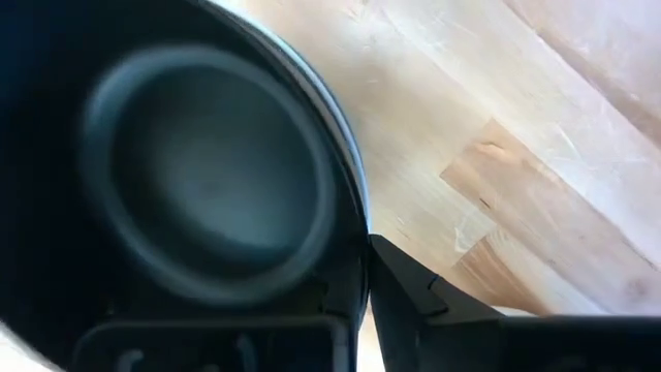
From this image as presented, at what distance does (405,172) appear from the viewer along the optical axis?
200 millimetres

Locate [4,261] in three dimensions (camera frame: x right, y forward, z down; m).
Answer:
(-0.129, 0.130, 0.028)

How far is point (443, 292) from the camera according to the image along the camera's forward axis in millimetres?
67

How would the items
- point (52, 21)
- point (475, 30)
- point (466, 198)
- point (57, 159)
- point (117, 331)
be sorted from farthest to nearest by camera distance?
point (466, 198), point (475, 30), point (57, 159), point (52, 21), point (117, 331)

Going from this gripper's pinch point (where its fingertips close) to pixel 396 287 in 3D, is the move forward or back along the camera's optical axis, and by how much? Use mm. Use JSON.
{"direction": "back", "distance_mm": 39}

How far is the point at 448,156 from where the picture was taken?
19.5 centimetres

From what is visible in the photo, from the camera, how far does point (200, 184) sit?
0.482 ft

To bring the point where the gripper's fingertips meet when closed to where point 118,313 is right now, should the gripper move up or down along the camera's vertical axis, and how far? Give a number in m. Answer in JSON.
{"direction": "down", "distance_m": 0.036}

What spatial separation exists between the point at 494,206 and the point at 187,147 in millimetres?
172

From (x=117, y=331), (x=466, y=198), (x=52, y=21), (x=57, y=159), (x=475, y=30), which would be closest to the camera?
(x=117, y=331)

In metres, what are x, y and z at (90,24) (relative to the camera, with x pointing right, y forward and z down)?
(-0.087, 0.119, -0.059)

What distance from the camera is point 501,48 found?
175mm

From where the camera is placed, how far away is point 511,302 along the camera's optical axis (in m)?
0.219

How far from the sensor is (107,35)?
0.122m

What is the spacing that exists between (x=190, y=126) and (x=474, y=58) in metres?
0.147

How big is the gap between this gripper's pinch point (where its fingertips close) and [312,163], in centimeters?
4.4

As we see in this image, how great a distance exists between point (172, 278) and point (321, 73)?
0.131m

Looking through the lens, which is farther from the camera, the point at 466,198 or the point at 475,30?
the point at 466,198

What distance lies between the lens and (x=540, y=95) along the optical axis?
0.180 meters

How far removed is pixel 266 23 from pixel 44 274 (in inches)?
6.22

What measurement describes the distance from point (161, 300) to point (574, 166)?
23.0 cm

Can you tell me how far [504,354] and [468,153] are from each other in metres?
0.173

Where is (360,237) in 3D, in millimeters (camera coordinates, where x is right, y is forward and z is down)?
(8, 102, 15)

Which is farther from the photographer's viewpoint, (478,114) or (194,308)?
(478,114)

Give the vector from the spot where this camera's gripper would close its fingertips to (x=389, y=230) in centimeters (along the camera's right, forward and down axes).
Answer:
(2.6, 10.2, 0.7)

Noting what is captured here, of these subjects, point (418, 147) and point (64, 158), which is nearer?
point (64, 158)

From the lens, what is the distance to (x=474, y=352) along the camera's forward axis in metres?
0.040
